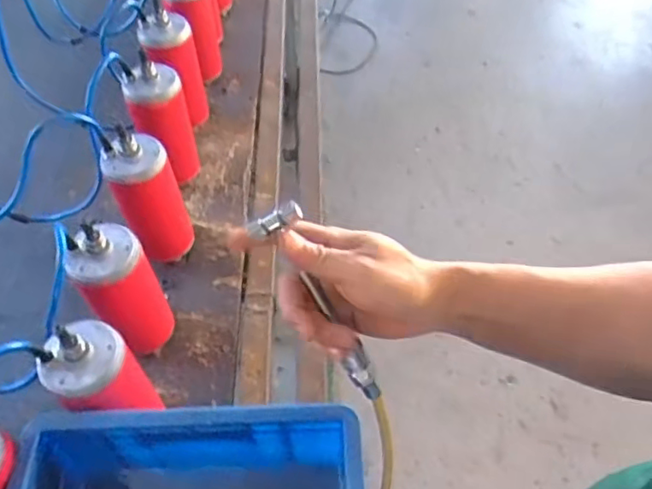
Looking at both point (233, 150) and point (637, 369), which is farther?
point (233, 150)

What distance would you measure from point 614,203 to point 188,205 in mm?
1473

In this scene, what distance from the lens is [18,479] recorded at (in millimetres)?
488

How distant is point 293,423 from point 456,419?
1050mm

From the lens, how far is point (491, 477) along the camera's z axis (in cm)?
134.8

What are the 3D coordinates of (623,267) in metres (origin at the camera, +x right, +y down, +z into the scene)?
(0.227, 0.017, 0.441)

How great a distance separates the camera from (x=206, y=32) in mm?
971

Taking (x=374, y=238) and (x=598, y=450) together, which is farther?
(x=598, y=450)

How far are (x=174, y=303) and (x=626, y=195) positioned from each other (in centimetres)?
159.8

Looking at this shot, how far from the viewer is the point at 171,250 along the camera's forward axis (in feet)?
2.535

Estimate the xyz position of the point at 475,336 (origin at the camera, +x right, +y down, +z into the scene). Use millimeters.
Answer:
(119, 73, 459)

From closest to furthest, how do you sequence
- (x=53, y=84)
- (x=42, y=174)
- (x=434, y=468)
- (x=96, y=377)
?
1. (x=96, y=377)
2. (x=42, y=174)
3. (x=53, y=84)
4. (x=434, y=468)

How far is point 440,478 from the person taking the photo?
132.7 centimetres

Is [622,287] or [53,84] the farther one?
[53,84]

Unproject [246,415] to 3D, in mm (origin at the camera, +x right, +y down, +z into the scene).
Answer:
(-71, 152, 514)

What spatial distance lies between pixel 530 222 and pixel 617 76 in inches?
34.28

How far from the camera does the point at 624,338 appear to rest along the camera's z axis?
0.417 m

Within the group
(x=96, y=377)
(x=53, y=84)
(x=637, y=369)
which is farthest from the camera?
(x=53, y=84)

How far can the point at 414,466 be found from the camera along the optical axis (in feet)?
4.405

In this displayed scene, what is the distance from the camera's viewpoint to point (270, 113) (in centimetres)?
96.6

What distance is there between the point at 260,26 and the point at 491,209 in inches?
43.72

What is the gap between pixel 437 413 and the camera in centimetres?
146.7

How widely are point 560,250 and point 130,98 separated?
52.98 inches
